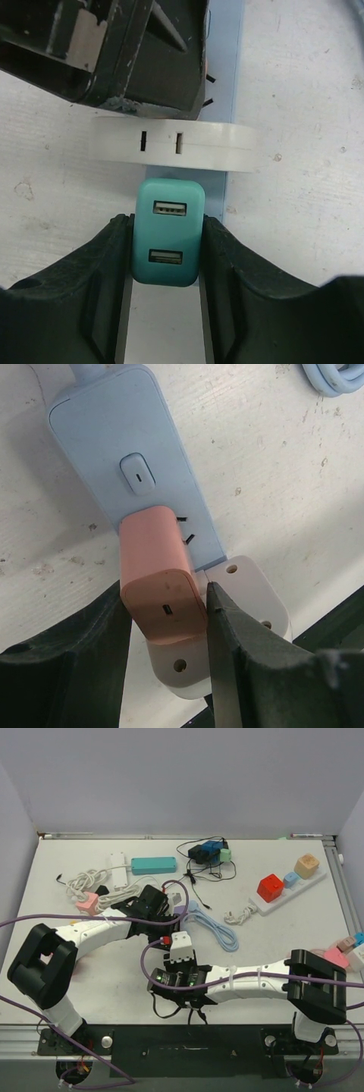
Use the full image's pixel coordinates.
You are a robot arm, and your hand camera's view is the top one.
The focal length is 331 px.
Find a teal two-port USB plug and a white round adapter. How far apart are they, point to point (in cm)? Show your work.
Teal two-port USB plug: pixel (169, 201), depth ≈ 12.5 cm
White round adapter: pixel (172, 144), depth ≈ 12.6 cm
Offset in the image plane ≈ 2.2 cm
Depth offset = 12.6 - 12.5 = 0.1 cm
Total distance = √(offset in the image plane² + depth offset²) = √(2.2² + 0.1²) = 2.2 cm
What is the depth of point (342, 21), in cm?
21.4
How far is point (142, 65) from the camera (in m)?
0.082
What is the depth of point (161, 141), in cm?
12.6
